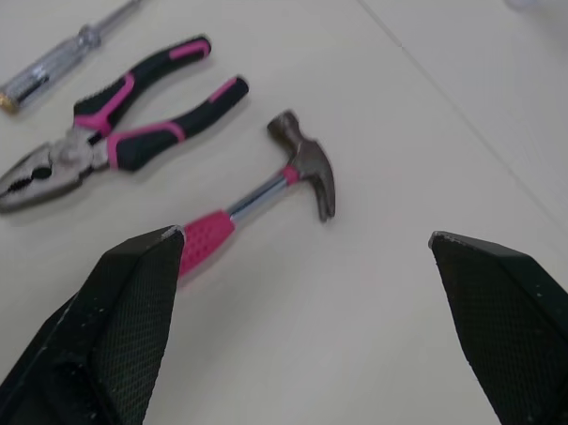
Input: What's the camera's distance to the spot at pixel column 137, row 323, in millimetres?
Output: 69
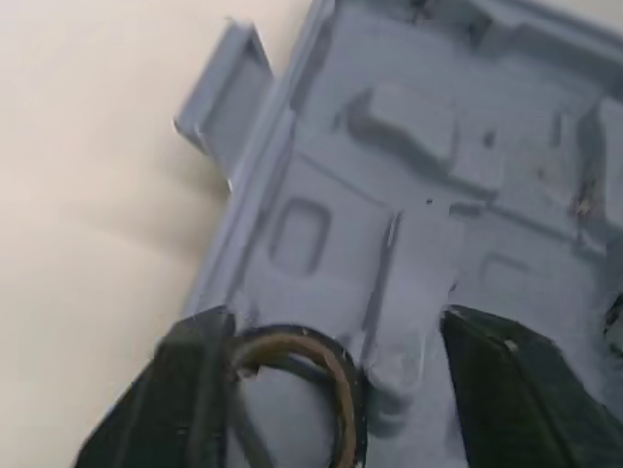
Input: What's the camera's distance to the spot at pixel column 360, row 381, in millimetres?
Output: 131
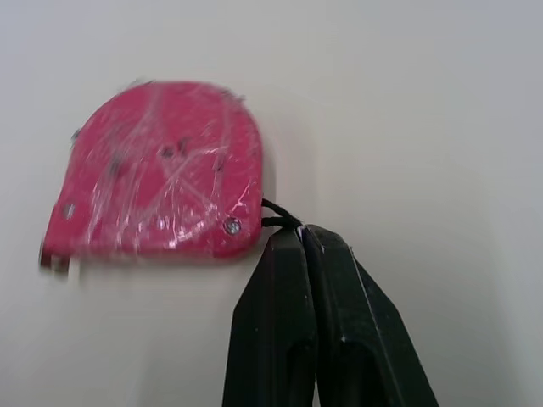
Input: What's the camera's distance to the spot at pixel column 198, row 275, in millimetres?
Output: 96
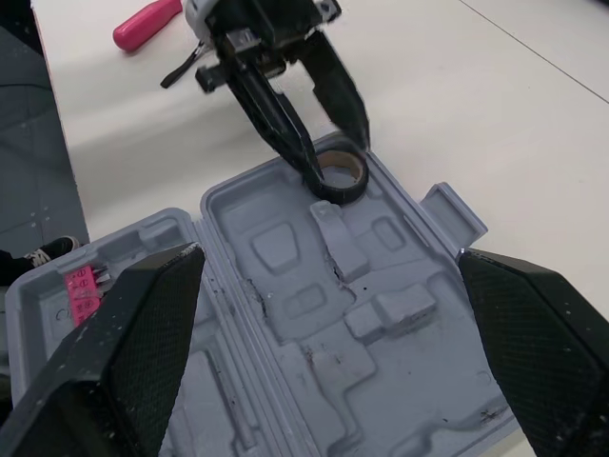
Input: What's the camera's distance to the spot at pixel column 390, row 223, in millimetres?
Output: 234
